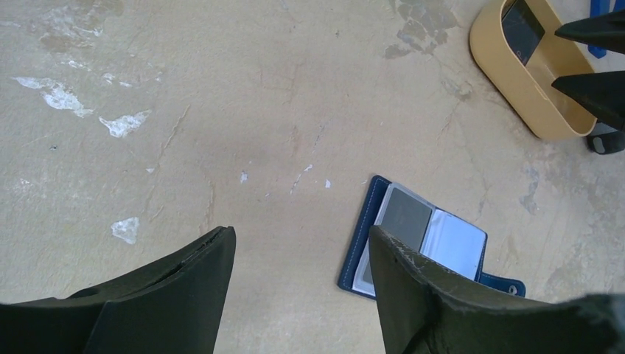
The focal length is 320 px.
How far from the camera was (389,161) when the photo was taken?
11.72 inches

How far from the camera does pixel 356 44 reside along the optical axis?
293mm

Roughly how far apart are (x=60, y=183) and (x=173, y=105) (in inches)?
3.32

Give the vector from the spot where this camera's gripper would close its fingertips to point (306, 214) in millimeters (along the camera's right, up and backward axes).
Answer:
(-1, -3, -111)

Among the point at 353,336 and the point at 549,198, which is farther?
the point at 549,198

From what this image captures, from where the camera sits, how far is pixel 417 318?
7.9cm

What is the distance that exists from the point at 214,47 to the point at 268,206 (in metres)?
0.128

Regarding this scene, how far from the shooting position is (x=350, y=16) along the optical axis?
0.294 m

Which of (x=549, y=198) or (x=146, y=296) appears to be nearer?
(x=146, y=296)

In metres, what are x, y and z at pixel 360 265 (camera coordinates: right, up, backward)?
(0.036, -0.071, -0.266)

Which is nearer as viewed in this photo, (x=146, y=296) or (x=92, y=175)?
(x=146, y=296)

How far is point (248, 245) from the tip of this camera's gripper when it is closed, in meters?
0.103

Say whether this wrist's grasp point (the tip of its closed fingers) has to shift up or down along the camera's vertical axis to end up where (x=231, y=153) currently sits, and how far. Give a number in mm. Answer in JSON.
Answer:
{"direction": "up", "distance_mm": 45}

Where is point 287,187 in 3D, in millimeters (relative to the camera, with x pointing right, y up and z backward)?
(-24, -6, -254)

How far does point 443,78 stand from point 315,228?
214 mm

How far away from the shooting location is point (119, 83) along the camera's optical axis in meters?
0.211

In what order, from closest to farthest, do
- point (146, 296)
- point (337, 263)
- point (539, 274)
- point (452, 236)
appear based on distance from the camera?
point (146, 296) < point (337, 263) < point (452, 236) < point (539, 274)

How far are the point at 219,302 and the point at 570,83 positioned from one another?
16.02 inches

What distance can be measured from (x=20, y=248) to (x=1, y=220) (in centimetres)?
1.9

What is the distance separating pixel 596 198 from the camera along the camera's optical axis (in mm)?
440

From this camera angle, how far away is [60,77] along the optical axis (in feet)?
0.650

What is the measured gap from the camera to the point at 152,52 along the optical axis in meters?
0.221

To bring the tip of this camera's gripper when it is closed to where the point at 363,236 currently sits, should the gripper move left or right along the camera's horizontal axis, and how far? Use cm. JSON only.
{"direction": "right", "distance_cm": 4.7}

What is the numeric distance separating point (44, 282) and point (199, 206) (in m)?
0.097

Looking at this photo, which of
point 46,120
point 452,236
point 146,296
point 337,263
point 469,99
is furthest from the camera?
point 469,99

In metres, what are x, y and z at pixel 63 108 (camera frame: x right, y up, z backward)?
(-0.160, 0.045, -0.197)

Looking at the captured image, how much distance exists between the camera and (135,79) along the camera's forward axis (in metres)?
0.215
